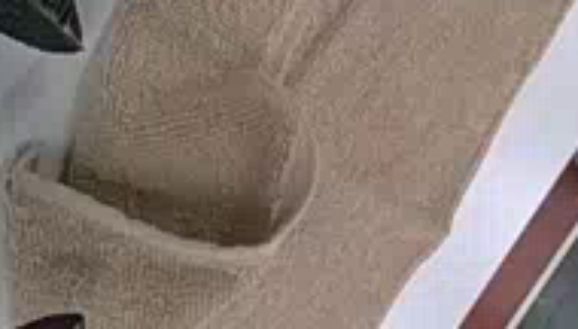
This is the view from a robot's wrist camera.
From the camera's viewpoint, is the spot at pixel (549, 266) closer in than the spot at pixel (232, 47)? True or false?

false

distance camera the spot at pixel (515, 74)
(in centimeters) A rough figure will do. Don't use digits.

forty centimetres

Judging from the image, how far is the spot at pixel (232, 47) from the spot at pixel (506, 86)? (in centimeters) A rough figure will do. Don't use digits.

twenty-two centimetres

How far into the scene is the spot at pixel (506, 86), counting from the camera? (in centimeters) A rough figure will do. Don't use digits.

forty centimetres

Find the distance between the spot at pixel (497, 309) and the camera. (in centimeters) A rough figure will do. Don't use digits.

two hundred sixty-seven centimetres

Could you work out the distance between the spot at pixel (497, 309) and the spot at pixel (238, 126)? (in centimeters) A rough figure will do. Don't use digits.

two hundred sixty-four centimetres

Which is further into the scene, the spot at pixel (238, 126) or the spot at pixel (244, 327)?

the spot at pixel (244, 327)

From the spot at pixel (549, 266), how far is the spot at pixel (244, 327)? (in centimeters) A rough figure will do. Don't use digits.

two hundred eighty-one centimetres

